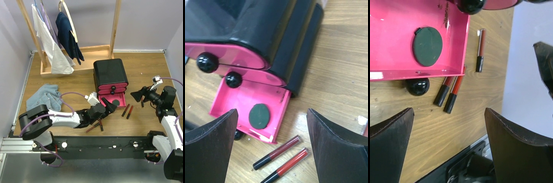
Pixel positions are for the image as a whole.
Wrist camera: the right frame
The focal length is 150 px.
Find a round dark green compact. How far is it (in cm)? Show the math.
Location: (427, 46)
Edges: (424, 66), (430, 27)
Span in the image = √((430 - 424)² + (66 - 27)²) = 39 px
Physical span ≈ 5.2 cm
Distance from the camera = focal length × physical span / span in the image = 150 × 5.2 / 39 = 20.0 cm
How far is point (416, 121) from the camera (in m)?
0.229
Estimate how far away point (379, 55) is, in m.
0.158
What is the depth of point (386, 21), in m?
0.156
